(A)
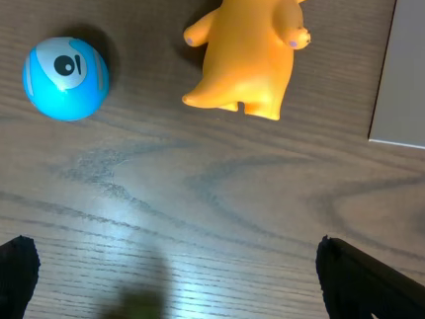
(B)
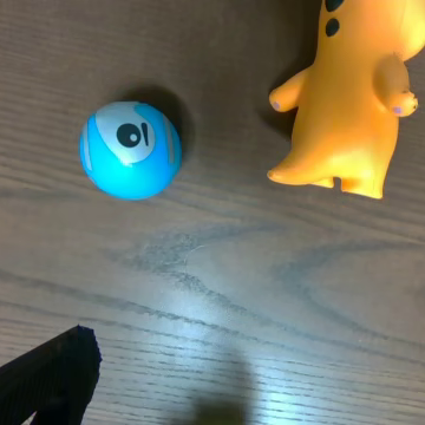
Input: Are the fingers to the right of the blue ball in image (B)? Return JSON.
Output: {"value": true}
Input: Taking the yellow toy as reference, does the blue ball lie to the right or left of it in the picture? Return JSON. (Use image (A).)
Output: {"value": "left"}
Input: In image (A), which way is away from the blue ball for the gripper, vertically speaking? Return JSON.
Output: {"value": "down"}
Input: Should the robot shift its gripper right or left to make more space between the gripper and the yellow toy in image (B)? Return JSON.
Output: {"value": "left"}
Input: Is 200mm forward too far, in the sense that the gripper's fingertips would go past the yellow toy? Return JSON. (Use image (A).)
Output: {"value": true}
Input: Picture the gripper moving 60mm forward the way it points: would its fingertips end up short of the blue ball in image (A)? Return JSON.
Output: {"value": true}
